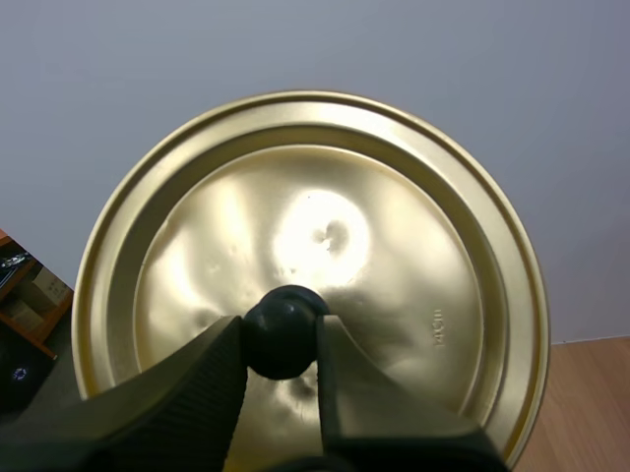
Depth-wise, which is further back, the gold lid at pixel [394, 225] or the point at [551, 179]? point at [551, 179]
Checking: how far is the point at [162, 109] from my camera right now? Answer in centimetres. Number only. 32
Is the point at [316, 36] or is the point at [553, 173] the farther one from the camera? point at [553, 173]
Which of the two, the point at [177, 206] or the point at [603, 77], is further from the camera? point at [603, 77]
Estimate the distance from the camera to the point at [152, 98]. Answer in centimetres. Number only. 32
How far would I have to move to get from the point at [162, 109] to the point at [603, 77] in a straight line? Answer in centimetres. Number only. 36
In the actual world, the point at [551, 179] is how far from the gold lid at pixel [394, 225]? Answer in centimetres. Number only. 28
